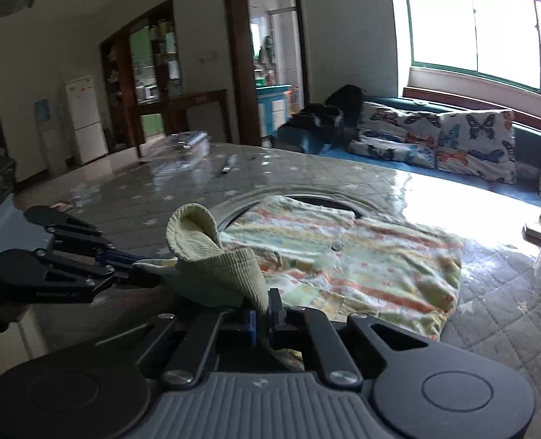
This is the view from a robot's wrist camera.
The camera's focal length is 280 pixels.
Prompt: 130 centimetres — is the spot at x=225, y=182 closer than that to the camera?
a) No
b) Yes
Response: b

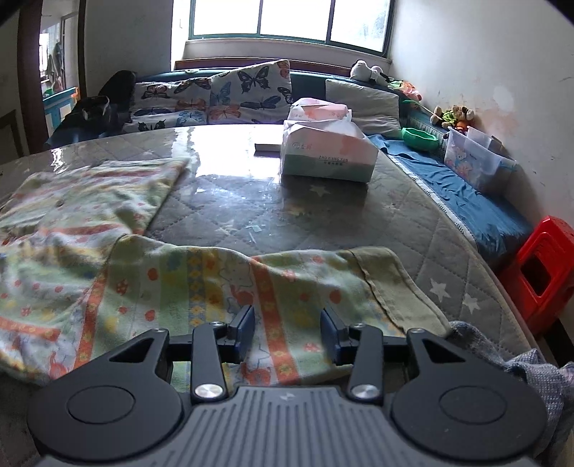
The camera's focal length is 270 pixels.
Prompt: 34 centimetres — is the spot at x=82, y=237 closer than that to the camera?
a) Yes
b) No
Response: a

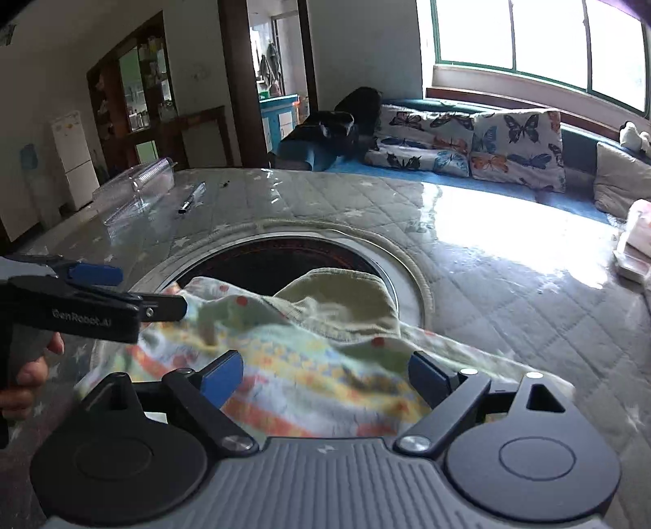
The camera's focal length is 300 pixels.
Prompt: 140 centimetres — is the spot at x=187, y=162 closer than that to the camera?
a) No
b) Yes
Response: a

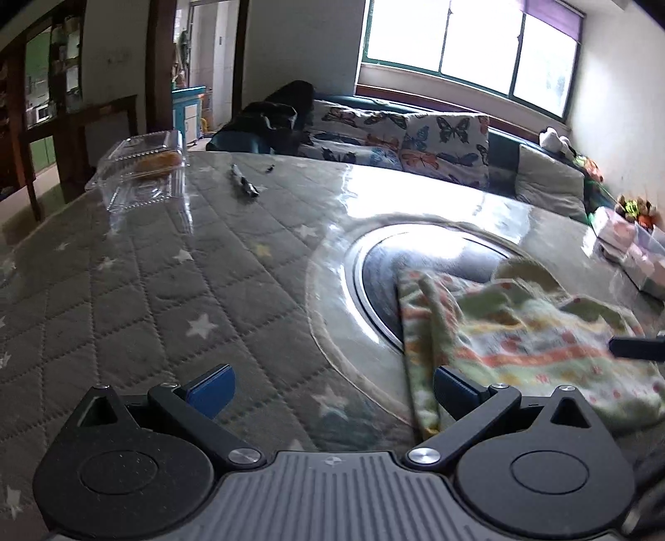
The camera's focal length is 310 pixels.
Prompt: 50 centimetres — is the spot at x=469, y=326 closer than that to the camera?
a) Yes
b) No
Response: a

